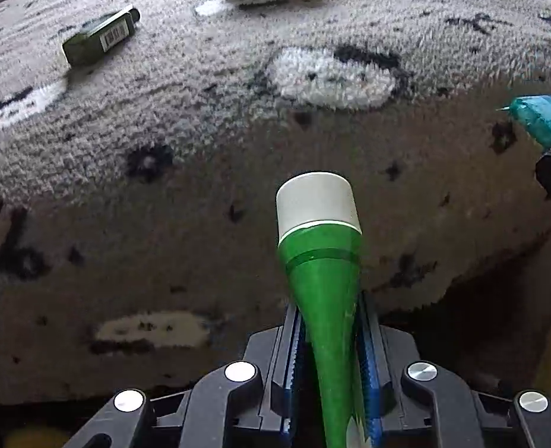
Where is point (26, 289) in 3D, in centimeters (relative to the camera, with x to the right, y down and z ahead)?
(-16.2, 4.2, 19.3)

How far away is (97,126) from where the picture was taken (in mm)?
211

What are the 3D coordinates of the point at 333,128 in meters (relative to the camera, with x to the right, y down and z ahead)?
(0.033, -0.056, 0.206)

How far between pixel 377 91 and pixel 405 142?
0.037 m

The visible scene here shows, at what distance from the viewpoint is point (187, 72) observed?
231 millimetres

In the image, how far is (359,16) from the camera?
0.936 ft

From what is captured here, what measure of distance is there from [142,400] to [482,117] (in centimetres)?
25.7

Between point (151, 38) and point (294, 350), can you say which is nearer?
point (294, 350)

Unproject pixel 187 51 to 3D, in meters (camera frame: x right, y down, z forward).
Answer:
(-0.071, -0.130, 0.255)

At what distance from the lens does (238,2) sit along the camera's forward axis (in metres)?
0.333

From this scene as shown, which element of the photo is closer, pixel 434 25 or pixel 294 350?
pixel 294 350

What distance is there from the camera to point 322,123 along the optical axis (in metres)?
0.206

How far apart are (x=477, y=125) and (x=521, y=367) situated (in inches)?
22.13

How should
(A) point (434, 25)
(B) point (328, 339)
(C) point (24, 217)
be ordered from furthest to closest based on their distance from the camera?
(A) point (434, 25) > (C) point (24, 217) > (B) point (328, 339)

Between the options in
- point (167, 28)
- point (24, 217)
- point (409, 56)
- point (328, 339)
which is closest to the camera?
point (328, 339)

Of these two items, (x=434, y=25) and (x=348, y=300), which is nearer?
(x=348, y=300)

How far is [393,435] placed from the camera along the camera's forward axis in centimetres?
6.4

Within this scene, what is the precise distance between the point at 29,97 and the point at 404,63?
0.988 feet

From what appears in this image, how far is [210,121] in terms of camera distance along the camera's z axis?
0.670ft

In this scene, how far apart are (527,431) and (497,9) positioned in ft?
1.480

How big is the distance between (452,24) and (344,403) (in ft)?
1.064

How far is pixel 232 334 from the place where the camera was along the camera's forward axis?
27.4 cm

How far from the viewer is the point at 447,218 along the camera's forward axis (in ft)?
0.843
